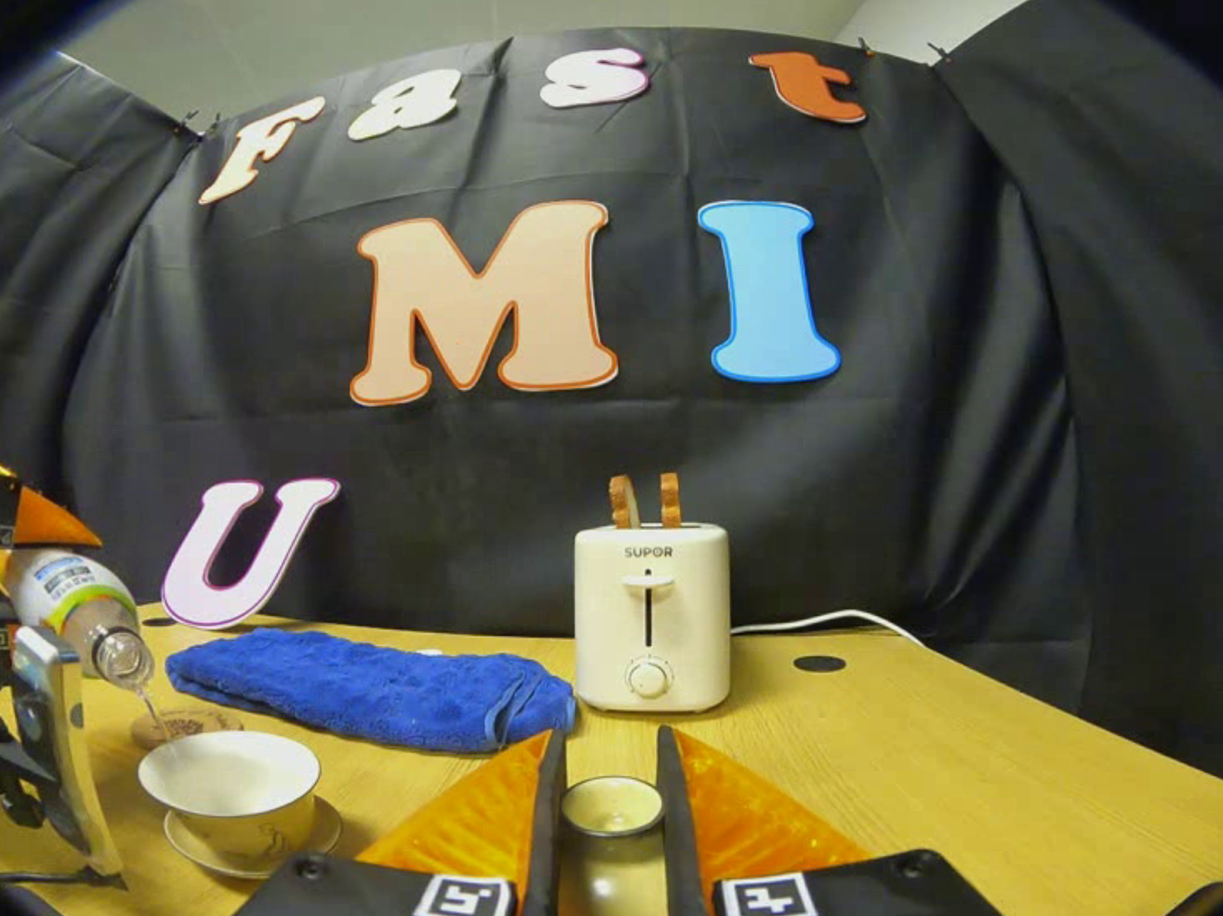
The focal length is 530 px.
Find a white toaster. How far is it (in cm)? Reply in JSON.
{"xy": [650, 572], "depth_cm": 40.8}
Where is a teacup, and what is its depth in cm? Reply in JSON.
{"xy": [235, 780], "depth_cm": 17.6}
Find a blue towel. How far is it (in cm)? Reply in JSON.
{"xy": [457, 701], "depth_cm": 37.5}
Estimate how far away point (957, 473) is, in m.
0.576
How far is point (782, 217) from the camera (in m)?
0.631
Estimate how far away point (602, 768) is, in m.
0.327
